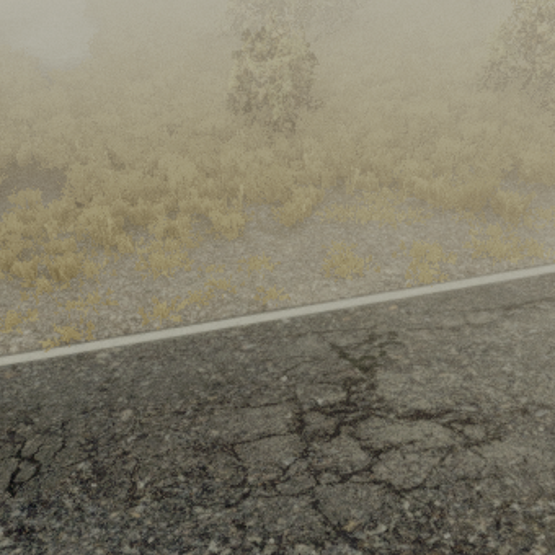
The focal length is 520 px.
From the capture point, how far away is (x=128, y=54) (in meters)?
17.2

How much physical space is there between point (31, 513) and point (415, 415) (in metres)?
3.49

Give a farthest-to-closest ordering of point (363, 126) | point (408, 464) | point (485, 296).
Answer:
point (363, 126), point (485, 296), point (408, 464)

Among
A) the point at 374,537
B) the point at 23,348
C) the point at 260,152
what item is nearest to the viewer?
the point at 374,537

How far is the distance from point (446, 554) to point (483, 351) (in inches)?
94.4

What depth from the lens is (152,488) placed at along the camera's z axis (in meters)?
4.20

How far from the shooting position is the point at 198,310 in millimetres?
6591

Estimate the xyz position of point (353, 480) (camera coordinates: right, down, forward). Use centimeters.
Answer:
(61, 170, 432)

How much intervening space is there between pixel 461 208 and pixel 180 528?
21.7 ft

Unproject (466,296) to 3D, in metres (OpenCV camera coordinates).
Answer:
(2.19, 0.26, 6.56)

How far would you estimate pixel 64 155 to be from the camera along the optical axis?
10.8 metres

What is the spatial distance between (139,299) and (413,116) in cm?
755

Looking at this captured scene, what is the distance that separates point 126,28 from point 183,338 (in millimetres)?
17628

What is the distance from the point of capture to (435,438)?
4709mm

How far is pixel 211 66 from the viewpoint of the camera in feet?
52.6

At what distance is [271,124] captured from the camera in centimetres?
1163

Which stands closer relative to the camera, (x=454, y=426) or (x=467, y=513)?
(x=467, y=513)

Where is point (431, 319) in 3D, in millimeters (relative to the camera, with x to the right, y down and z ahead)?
(1704, 500, 6178)

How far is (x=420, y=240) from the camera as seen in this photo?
795cm

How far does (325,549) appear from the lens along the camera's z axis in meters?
3.82

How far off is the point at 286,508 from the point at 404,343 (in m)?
2.41

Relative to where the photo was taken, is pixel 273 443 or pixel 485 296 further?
pixel 485 296

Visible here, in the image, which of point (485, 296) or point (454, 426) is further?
point (485, 296)
